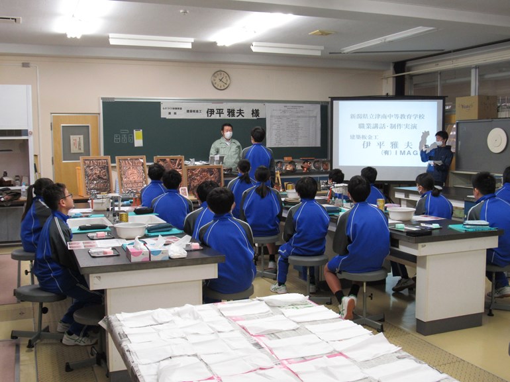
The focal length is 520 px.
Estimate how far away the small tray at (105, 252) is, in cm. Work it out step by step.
Endpoints: (88, 252), (118, 251)
True size ≈ 18.0 cm
Size in pixels = sqrt((118 - 88)^2 + (252 - 251)^2) = 30 px
Distance = focal length * true size / size in pixels = 520 * 18.0 / 30 = 312.0 cm
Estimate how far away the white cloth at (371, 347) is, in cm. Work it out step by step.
Endpoints: (341, 351), (400, 348)
True size ≈ 20.8 cm
Size in pixels = sqrt((400 - 341)^2 + (351 - 348)^2) = 59 px
Distance = focal length * true size / size in pixels = 520 * 20.8 / 59 = 183.3 cm
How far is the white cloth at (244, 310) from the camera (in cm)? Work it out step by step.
Endpoints: (219, 311), (270, 307)
True size ≈ 22.3 cm
Size in pixels = sqrt((270 - 219)^2 + (311 - 307)^2) = 51 px
Distance = focal length * true size / size in pixels = 520 * 22.3 / 51 = 227.4 cm
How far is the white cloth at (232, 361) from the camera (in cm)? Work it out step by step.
Endpoints: (200, 355), (274, 365)
True size ≈ 25.0 cm
Size in pixels = sqrt((274 - 200)^2 + (365 - 355)^2) = 75 px
Distance = focal length * true size / size in pixels = 520 * 25.0 / 75 = 173.3 cm
